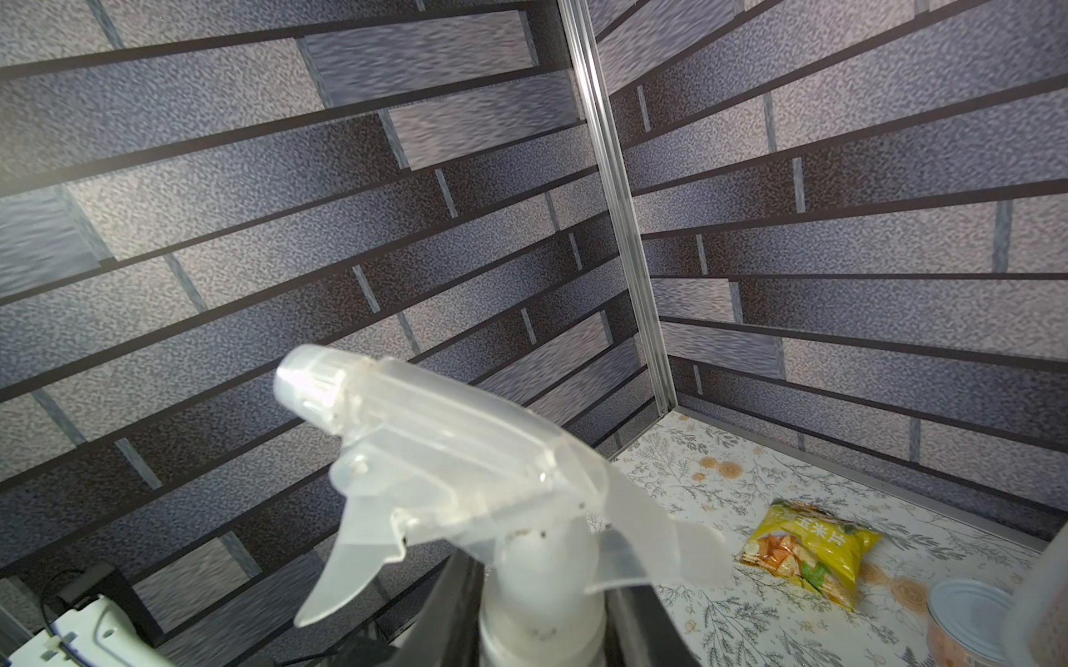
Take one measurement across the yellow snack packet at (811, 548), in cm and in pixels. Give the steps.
Physical size ≈ 9.9 cm
Edges: (796, 583), (827, 513)
Size in the image = √((827 - 796)² + (583 - 513)²) = 77 px
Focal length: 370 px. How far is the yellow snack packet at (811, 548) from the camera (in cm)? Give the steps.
Distance from the camera = focal length × physical size / size in the image = 370 × 9.9 / 77 = 47.6 cm
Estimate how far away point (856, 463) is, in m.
0.612
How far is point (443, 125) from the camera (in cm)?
59.2
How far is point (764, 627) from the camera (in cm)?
45.4
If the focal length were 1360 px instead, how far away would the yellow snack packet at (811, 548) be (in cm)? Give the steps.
Distance from the camera = focal length × physical size / size in the image = 1360 × 9.9 / 77 = 174.9 cm
